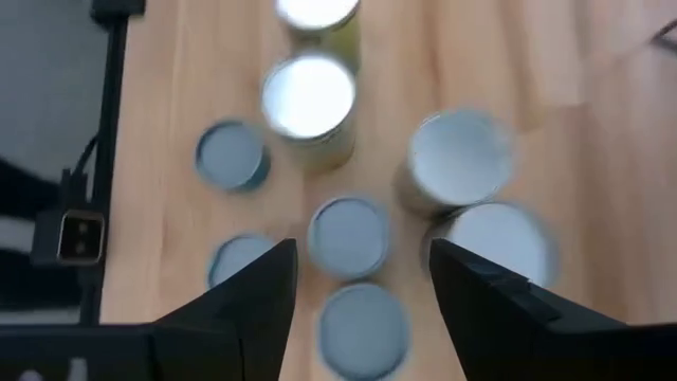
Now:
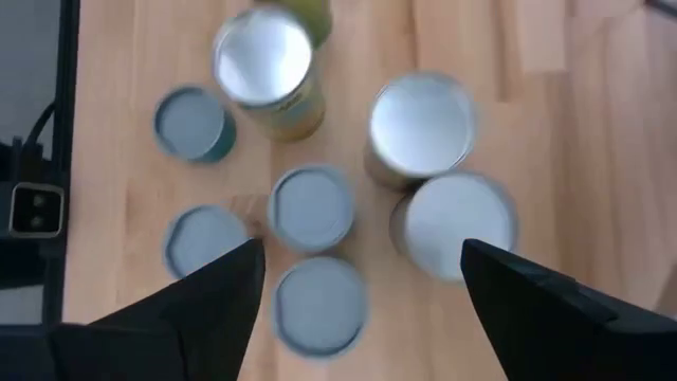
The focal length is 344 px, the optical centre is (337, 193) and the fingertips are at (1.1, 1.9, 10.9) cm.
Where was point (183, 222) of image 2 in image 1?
[223, 252]
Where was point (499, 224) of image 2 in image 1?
[535, 255]
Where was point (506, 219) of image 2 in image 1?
[541, 250]
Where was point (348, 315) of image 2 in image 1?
[389, 342]
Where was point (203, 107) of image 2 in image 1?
[243, 139]
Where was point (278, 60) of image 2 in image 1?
[323, 98]
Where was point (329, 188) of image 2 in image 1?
[368, 217]
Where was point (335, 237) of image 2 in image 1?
[374, 263]
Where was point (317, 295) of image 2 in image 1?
[361, 322]
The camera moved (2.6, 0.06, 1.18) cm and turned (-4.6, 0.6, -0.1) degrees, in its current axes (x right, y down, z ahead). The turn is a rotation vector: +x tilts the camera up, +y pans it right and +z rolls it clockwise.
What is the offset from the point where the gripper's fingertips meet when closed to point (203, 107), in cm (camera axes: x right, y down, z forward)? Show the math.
Match in image 1: (243, 139)
Lens distortion: small
Corrected for the turn = (243, 139) rotated by (4.6, -0.6, 0.1) degrees = (238, 110)
Disparity in x = 238 - 203 = 35 px
Pixels from centre = 238 - 337 = -99 px
Depth = (focal length · move right - pixels from centre · move ahead) / disparity = (344 · 2.6 - (-99) · 1.18) / 35 = (894.4 - (-116.82)) / 35 = 1011.22 / 35 = 28.9 cm
Right of the camera = (x - centre x) · depth / focal length = (203 - 337) · 28.9 / 344 = -11.3 cm
Down from the camera = (y - centre y) · depth / focal length = (107 - 193) · 28.9 / 344 = -7.2 cm
From the fingertips = (right, down, depth) - fingertips = (-11.3, -7.2, 28.9) - (1.1, 1.9, 10.9) = (-12.4, -9.1, 18.0) cm
Between the fingers? no
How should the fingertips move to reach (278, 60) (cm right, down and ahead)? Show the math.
Match in image 1: (323, 98)
Lens distortion: small
Corrected for the turn = (323, 98) rotated by (4.6, -0.6, 0.1) degrees = (319, 67)
Disparity in x = 319 - 278 = 41 px
Pixels from centre = 319 - 337 = -18 px
Depth = (focal length · move right - pixels from centre · move ahead) / disparity = (344 · 2.6 - (-18) · 1.18) / 41 = (894.4 - (-21.24)) / 41 = 915.64 / 41 = 22.3 cm
Right of the camera = (x - centre x) · depth / focal length = (278 - 337) · 22.3 / 344 = -3.8 cm
Down from the camera = (y - centre y) · depth / focal length = (60 - 193) · 22.3 / 344 = -8.6 cm
From the fingertips = (right, down, depth) - fingertips = (-3.8, -8.6, 22.3) - (1.1, 1.9, 10.9) = (-4.9, -10.5, 11.4) cm
Between the fingers? no
